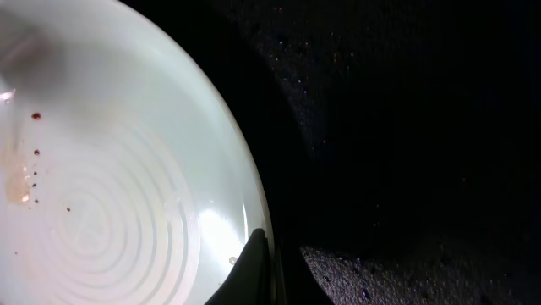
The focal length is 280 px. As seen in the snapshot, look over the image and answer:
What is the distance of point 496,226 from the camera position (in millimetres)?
84

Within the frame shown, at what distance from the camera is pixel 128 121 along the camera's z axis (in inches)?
4.37

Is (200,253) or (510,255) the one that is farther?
(200,253)

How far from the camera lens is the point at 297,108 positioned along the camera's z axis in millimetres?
94

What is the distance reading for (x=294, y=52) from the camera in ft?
0.30

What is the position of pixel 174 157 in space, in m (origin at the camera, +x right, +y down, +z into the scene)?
(-0.036, 0.002, 0.107)

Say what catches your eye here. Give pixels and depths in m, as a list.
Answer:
- tray floor (423,127): 0.085 m
- plate (111,169): 0.117 m

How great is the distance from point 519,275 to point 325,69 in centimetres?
8.8

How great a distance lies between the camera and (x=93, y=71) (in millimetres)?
113

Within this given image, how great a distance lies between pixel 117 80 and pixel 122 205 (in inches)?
2.05

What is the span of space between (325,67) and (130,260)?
11.5 centimetres

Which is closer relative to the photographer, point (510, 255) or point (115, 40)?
point (510, 255)

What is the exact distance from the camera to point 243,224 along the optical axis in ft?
0.33

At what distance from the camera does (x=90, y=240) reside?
0.13m

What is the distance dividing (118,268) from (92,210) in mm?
29

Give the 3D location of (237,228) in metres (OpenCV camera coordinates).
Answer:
(-0.011, 0.029, 0.103)

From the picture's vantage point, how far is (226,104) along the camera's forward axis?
99 mm
